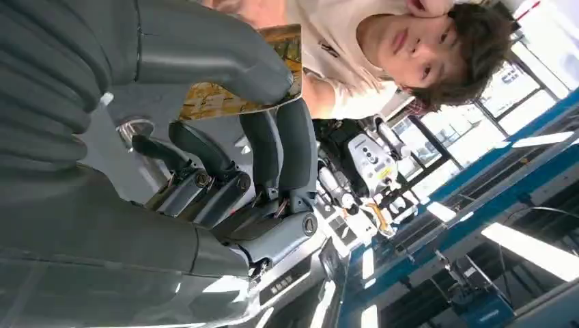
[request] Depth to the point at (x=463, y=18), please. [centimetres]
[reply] 53.2 centimetres
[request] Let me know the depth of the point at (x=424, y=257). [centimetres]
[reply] 366.1 centimetres
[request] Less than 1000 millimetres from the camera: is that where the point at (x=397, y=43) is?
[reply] yes
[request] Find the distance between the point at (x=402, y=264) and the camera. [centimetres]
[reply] 376.7 centimetres
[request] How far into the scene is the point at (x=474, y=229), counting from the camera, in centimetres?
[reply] 349.9 centimetres
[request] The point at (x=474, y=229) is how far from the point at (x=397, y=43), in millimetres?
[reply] 3664 millimetres
